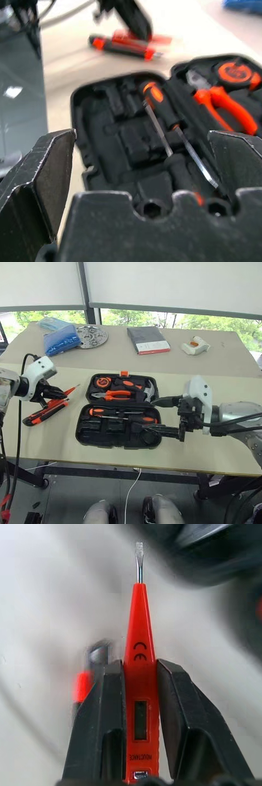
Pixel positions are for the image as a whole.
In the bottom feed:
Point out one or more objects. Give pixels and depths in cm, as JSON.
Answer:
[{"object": "small all-orange screwdriver", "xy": [139, 661], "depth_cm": 9.4}]

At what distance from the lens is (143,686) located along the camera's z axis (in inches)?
3.67

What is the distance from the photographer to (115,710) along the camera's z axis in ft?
0.210

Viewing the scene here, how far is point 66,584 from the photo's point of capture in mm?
153

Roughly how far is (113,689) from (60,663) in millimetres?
93

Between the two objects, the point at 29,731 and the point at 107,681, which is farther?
the point at 29,731

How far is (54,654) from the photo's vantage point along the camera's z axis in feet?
0.506

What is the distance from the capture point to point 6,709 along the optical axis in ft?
0.495

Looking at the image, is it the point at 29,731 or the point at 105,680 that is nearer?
the point at 105,680

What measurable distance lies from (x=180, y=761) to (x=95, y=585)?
0.123 m

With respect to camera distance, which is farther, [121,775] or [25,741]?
[25,741]

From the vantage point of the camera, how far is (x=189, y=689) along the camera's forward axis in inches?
2.83

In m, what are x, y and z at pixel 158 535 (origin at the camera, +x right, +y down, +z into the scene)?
(0.017, -0.075, 0.139)

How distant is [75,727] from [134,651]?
4.3 centimetres

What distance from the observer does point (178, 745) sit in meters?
0.064

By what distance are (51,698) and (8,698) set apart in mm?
31

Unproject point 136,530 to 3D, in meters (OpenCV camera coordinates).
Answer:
(0.004, -0.081, 0.142)

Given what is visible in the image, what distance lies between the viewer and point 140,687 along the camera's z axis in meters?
0.093
